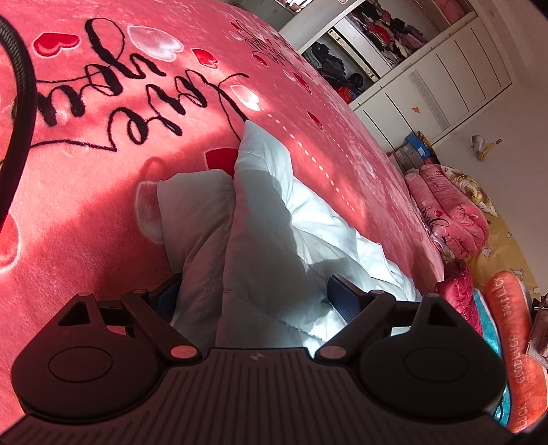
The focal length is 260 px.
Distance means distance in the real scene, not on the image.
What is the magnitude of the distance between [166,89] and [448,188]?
4.909ft

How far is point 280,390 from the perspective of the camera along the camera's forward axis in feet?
0.156

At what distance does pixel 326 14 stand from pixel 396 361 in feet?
8.419

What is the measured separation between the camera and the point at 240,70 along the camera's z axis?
1.242 ft

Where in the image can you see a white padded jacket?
[270, 219]

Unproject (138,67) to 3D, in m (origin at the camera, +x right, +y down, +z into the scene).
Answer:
(-0.123, -0.151, 0.214)

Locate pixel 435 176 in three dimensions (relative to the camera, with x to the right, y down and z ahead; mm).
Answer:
(1098, -238, 1314)

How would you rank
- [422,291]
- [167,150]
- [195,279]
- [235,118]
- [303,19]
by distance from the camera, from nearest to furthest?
[195,279] < [167,150] < [235,118] < [422,291] < [303,19]

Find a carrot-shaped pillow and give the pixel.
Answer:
(520, 342)

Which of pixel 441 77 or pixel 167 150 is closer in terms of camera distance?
pixel 167 150

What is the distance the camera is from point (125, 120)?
17.5cm

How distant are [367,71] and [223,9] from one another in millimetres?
1846

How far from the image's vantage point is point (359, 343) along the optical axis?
2.49 inches

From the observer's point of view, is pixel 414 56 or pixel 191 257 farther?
pixel 414 56

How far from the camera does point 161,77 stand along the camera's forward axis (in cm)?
23.1

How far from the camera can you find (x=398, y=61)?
1.773m

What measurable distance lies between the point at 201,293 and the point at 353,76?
2.554 meters

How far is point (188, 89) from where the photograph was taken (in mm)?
255

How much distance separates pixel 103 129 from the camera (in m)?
0.158

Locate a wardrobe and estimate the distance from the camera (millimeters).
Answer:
(427, 68), 1662 millimeters
